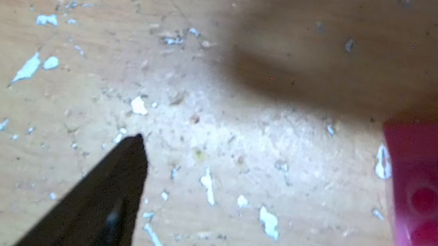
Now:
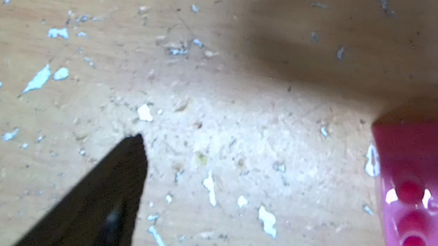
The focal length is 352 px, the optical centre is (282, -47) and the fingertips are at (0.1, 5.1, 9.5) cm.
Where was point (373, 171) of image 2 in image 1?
[384, 174]
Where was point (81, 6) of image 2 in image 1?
out of view
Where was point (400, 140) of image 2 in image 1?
[414, 141]
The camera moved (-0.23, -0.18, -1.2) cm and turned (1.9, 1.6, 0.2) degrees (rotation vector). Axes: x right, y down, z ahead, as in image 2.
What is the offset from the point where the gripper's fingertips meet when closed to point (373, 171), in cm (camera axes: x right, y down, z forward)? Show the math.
In image 1: (384, 174)
Lens distortion: small
Without the rotation = (384, 174) rotated by (-1.9, -1.6, -0.2) degrees = (376, 188)
Disparity in y = 188 − 171 = 17 px
Pixels from centre = 188 − (-47) = 235 px
Depth = (focal length × move down − pixels from centre × move ahead) ÷ disparity = (352 × (-0.18) − 235 × (-1.2)) ÷ 17 = (-63.36 − (-282)) ÷ 17 = 218.64 ÷ 17 = 12.9 cm
Right of the camera ≈ 3.3 cm
Down from the camera ≈ 7.5 cm
Offset = (right, down, depth) − fingertips = (3.3, 7.5, 12.9) − (0.1, 5.1, 9.5) = (3.2, 2.4, 3.4) cm
Would closing now pinch that exact spot? no
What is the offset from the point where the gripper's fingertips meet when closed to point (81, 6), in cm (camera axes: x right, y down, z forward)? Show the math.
In image 1: out of view, so can't triangulate
Depth by eye ≈ 13.9 cm
Right of the camera = (x − centre x) × depth ÷ focal length = (81 − 282) × 13.9 ÷ 352 = -7.9 cm
Down from the camera = (y − centre y) × depth ÷ focal length = (6 − (-47)) × 13.9 ÷ 352 = 2.1 cm
Offset = (right, down, depth) − fingertips = (-7.9, 2.1, 13.9) − (0.1, 5.1, 9.5) = (-8.0, -3.0, 4.4) cm
Would closing now pinch that exact spot? no
